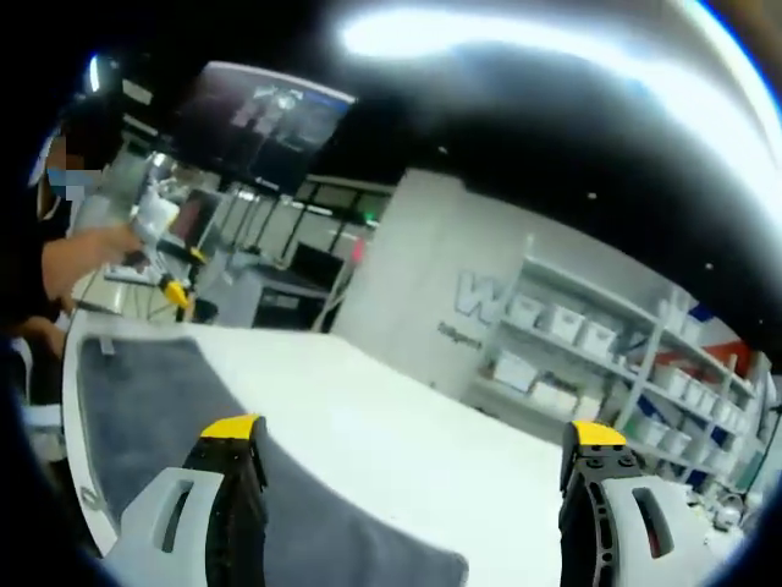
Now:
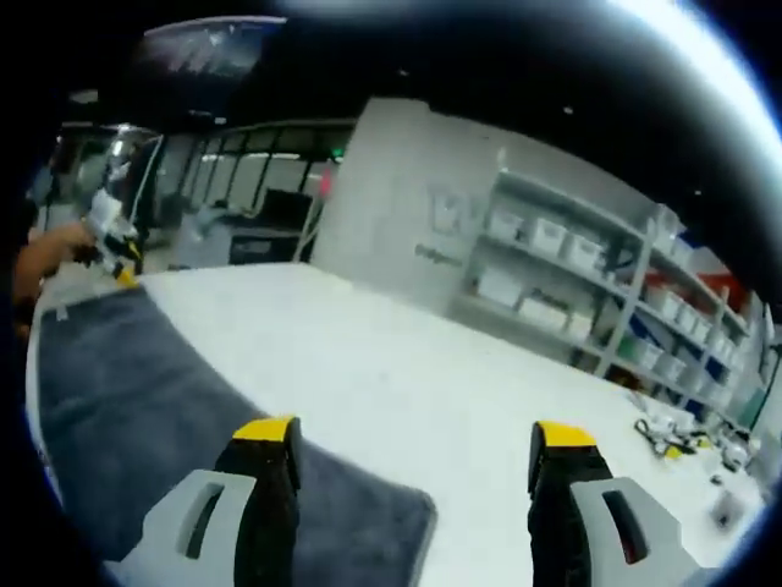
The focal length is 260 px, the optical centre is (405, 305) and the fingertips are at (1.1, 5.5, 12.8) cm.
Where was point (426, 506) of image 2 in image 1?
[461, 564]
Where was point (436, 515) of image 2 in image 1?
[468, 571]
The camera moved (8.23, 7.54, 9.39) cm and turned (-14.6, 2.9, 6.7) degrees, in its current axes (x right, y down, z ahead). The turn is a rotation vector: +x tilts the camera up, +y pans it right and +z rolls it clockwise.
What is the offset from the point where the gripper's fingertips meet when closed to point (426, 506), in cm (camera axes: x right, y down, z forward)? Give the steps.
In image 1: (461, 564)
Lens distortion: too large to triangulate
Depth: about 21.3 cm
Right of the camera: about 2.2 cm
Down from the camera: about 21.2 cm
From the fingertips = (right, down, depth) - fingertips = (2.2, 21.2, 21.3) - (1.1, 5.5, 12.8) = (1.1, 15.7, 8.5) cm
Between the fingers? no
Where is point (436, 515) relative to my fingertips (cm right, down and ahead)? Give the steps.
In image 1: (468, 571)
Lens distortion: too large to triangulate
Depth: about 19.7 cm
Right of the camera: about 3.2 cm
Down from the camera: about 21.2 cm
From the fingertips = (right, down, depth) - fingertips = (3.2, 21.2, 19.7) - (1.1, 5.5, 12.8) = (2.1, 15.7, 6.9) cm
Between the fingers? no
